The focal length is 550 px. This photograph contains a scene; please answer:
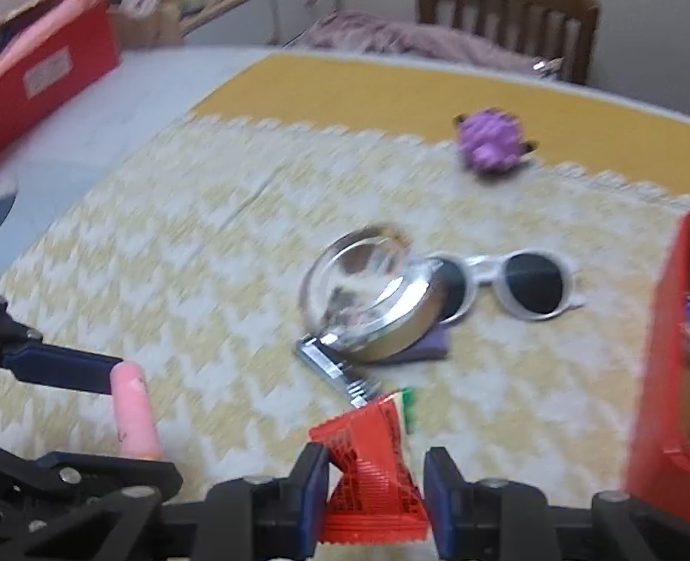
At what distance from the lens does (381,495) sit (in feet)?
0.429

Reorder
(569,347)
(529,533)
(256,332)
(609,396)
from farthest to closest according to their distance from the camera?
(256,332) → (569,347) → (609,396) → (529,533)

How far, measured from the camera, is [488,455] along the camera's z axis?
0.251 metres

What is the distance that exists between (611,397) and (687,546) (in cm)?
22.1

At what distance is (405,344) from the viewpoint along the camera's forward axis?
285mm

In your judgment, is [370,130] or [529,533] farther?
[370,130]

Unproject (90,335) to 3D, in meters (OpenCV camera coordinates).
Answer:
(-0.167, 0.033, 0.333)

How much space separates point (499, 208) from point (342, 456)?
29.4 centimetres

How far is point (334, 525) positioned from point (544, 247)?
282 mm

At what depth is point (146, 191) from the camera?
1.461 feet

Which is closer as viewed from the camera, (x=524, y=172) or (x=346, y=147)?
(x=524, y=172)

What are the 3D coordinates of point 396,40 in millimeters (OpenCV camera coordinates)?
(96, -483, 1029)

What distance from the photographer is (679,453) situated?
0.580ft

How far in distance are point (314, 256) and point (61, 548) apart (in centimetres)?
30.5

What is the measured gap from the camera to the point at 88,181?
1.599ft

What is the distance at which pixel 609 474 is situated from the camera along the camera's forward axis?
0.768ft

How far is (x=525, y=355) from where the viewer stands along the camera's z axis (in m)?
0.293

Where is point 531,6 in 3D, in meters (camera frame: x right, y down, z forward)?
(0.378, -0.585, 1.010)

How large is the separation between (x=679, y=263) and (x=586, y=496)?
5.20 inches

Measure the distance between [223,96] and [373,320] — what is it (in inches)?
16.02

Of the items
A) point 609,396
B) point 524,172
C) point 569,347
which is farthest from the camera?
point 524,172

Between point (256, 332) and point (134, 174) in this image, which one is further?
point (134, 174)

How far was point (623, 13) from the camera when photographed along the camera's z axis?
998 mm
